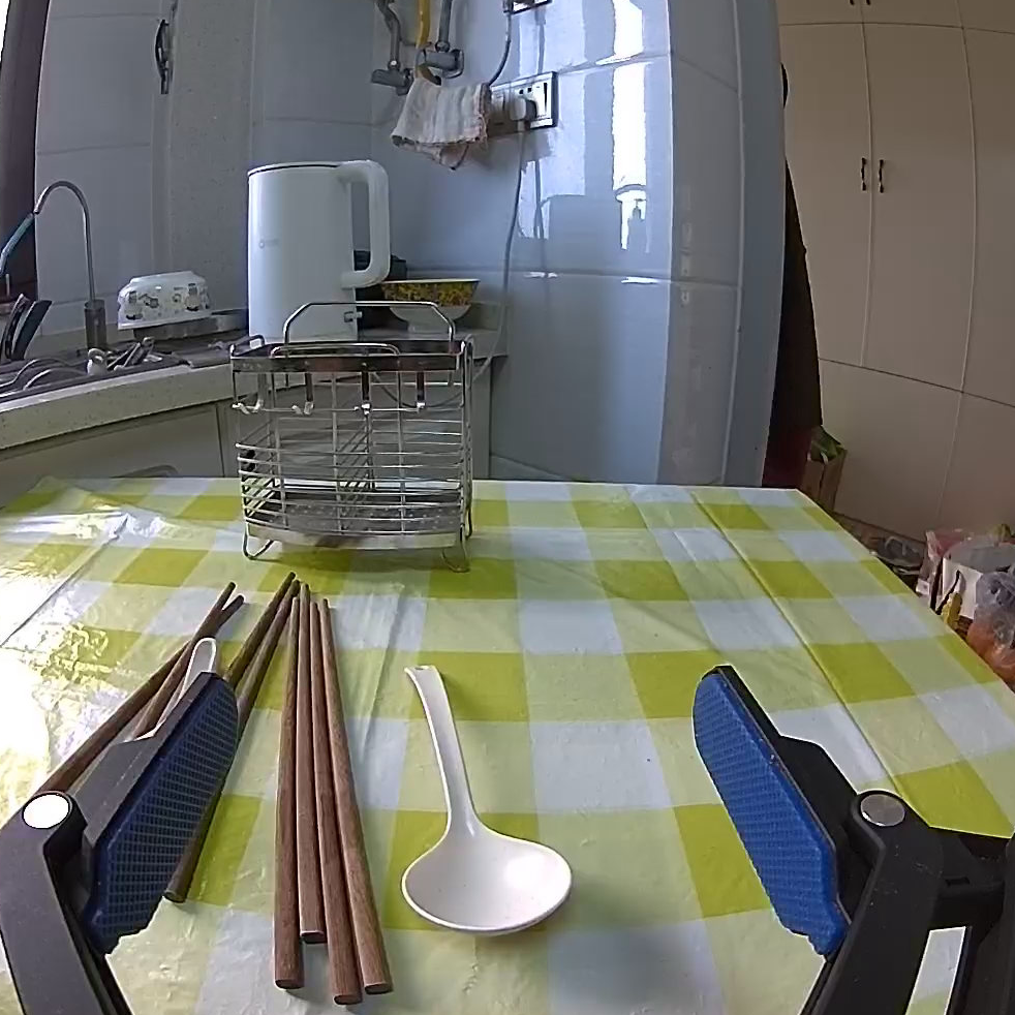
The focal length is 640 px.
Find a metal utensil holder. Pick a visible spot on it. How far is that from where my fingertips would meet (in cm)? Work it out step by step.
Where the fingertips would meet: at (473, 688), depth: about 12.9 cm
Metal utensil holder: at (351, 452), depth: about 40.8 cm
Forward = object depth - fingertip depth = 40.8 - 12.9 = 27.9 cm
Right of the fingertips: about -7.6 cm
Down from the fingertips: about -7.6 cm
Total distance = sqrt(forward^2 + right^2 + down^2) = sqrt(27.9^2 + (-7.6)^2 + (-7.6)^2) = 29.9 cm
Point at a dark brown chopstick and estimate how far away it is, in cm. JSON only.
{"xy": [340, 942], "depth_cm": 17.2}
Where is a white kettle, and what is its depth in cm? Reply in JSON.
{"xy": [300, 223], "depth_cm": 73.4}
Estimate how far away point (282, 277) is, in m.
0.758
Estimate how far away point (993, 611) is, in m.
0.923
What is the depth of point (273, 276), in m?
0.759
